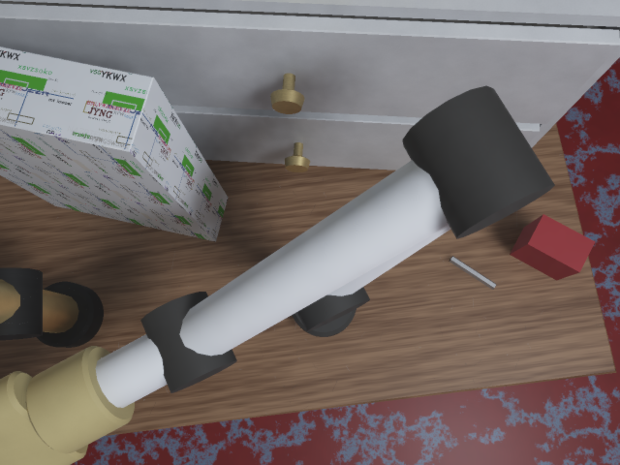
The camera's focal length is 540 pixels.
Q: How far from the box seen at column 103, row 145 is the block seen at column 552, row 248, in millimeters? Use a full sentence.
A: The block seen at column 552, row 248 and the box seen at column 103, row 145 are 450 mm apart.
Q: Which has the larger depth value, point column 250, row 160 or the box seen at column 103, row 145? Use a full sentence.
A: As for point column 250, row 160 and the box seen at column 103, row 145, the farther away is point column 250, row 160.
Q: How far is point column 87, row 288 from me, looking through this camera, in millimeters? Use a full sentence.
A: Judging by eye, point column 87, row 288 is 623 mm from the camera.
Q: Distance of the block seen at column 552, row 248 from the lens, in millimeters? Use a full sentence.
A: Seen from the camera, the block seen at column 552, row 248 lies at a depth of 571 mm.
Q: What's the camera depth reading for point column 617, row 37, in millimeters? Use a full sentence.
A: In this image, the depth of point column 617, row 37 is roughly 373 mm.
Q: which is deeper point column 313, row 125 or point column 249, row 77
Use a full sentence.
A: When point column 313, row 125 and point column 249, row 77 are compared by camera distance, the farther is point column 313, row 125.
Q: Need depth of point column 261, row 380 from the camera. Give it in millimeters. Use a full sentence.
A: The depth at point column 261, row 380 is 608 mm.
